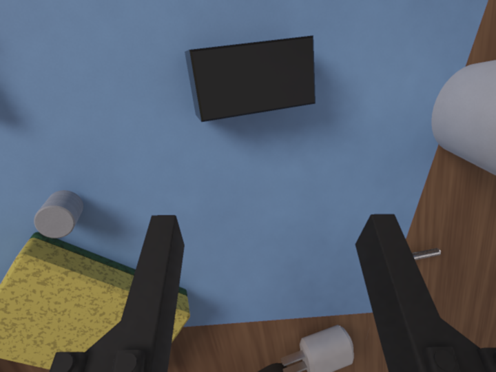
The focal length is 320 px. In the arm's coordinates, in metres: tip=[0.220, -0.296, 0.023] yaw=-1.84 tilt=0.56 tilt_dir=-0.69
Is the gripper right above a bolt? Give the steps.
Bolt: pixel (426, 253)
Where the gripper would land: (225, 164)
Gap right in the picture ~ 0.159 m
Gap up in the picture ~ -0.085 m
Picture right, in the arm's axes = (cos(yaw), sin(yaw)) = (cos(-1.84), sin(-1.84)) = (-0.266, -0.964)
Picture up, in the arm's axes = (-sin(yaw), cos(yaw)) = (0.964, -0.266)
Move = gap right * picture right + gap up * picture up = 0.159 * (-0.266, -0.964) + (-0.085) * (0.964, -0.266) = (-0.124, -0.131) m
Target = tip + move = (0.220, -0.296) + (-0.124, -0.131) = (0.096, -0.427) m
Distance to move = sqrt((-0.124)**2 + (-0.131)**2) = 0.180 m
Lined up (within 0.02 m)? 0.180 >= 0.02, so no
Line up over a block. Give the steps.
Block: pixel (251, 77)
Where the gripper would land: (225, 164)
Gap right in the picture ~ 0.008 m
Gap up in the picture ~ 0.050 m
Picture right, in the arm's axes = (cos(yaw), sin(yaw)) = (cos(-1.84), sin(-1.84)) = (-0.266, -0.964)
Picture up, in the arm's axes = (-sin(yaw), cos(yaw)) = (0.964, -0.266)
Move = gap right * picture right + gap up * picture up = 0.008 * (-0.266, -0.964) + 0.050 * (0.964, -0.266) = (0.046, -0.021) m
Target = tip + move = (0.220, -0.296) + (0.046, -0.021) = (0.266, -0.317) m
Distance to move = sqrt(0.046**2 + (-0.021)**2) = 0.051 m
Already lined up (within 0.02 m)? 0.051 >= 0.02, so no
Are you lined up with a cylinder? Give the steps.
Cylinder: pixel (58, 214)
Where the gripper would land: (225, 164)
Gap right in the picture ~ -0.087 m
Gap up in the picture ~ -0.012 m
Picture right, in the arm's axes = (cos(yaw), sin(yaw)) = (cos(-1.84), sin(-1.84)) = (-0.266, -0.964)
Picture up, in the arm's axes = (-sin(yaw), cos(yaw)) = (0.964, -0.266)
Move = gap right * picture right + gap up * picture up = -0.087 * (-0.266, -0.964) + (-0.012) * (0.964, -0.266) = (0.012, 0.087) m
Target = tip + move = (0.220, -0.296) + (0.012, 0.087) = (0.232, -0.209) m
Distance to move = sqrt(0.012**2 + 0.087**2) = 0.088 m
Lined up (within 0.02 m)? 0.088 >= 0.02, so no
